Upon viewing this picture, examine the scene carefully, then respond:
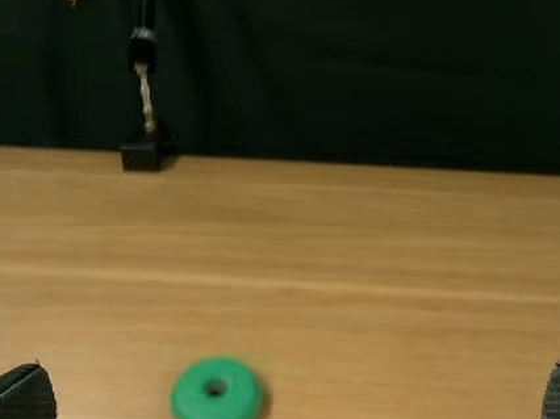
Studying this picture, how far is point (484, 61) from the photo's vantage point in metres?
0.65

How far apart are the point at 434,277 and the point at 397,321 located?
0.07 m

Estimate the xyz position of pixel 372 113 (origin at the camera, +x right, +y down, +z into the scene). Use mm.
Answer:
(130, -134, 710)

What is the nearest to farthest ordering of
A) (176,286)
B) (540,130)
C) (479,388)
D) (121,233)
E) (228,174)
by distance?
(479,388), (176,286), (121,233), (228,174), (540,130)

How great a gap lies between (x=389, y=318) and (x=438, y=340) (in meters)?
0.04

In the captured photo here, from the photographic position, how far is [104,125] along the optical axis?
2.567ft

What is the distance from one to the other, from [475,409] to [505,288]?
13.9 cm

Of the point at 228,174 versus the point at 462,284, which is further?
the point at 228,174

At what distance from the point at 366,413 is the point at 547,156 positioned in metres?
0.52

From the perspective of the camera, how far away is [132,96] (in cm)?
75.2

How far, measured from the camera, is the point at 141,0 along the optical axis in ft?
2.04

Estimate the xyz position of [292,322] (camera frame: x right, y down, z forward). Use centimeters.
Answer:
(1.0, 9.0, 40.8)

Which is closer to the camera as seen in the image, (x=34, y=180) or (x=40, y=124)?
(x=34, y=180)

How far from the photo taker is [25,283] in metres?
0.45

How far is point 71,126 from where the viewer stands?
79.5cm

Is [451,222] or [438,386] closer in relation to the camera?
[438,386]

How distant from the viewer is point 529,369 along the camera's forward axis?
0.37 metres

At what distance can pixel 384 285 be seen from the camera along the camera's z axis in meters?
0.45

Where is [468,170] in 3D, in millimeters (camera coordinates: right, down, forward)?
(270, -56, 721)

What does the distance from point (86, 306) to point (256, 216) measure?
0.631 ft

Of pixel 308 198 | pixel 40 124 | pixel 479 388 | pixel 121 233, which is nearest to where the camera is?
pixel 479 388

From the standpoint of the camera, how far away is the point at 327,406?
342 mm

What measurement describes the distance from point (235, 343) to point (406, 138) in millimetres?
440
